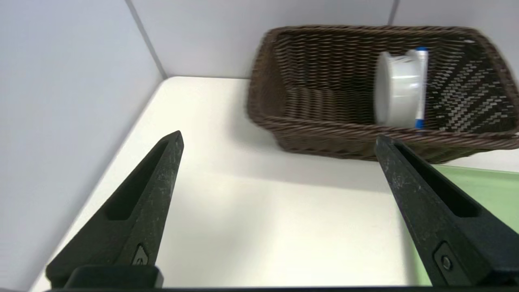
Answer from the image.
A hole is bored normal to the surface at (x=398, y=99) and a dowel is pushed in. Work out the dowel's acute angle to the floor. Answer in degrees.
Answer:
about 36°
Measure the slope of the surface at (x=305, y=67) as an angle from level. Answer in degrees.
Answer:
about 81°
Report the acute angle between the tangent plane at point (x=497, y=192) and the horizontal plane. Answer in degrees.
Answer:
about 1°
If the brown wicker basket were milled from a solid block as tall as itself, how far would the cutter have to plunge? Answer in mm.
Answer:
about 99 mm
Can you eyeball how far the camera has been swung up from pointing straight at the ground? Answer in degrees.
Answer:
about 39°
